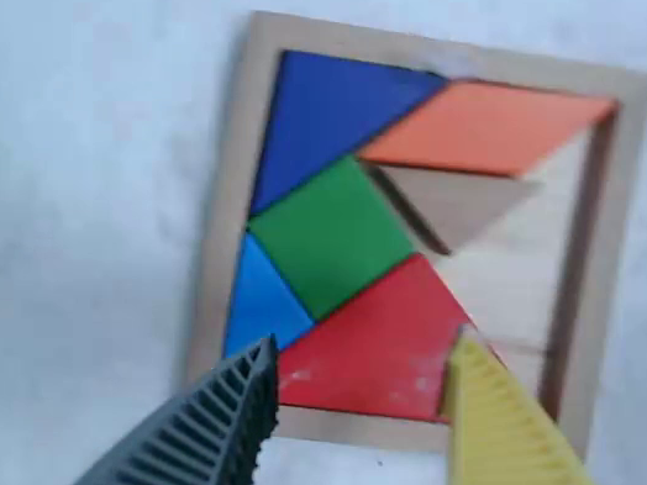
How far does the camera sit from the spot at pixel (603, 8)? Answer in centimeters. 17.5 centimeters
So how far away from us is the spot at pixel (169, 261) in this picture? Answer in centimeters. 16.6 centimeters
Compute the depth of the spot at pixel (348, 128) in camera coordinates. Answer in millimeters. 164 millimeters
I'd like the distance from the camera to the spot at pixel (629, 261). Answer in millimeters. 175 millimeters
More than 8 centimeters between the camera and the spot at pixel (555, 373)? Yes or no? Yes
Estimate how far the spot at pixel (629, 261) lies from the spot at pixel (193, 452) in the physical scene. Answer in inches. 5.7 inches
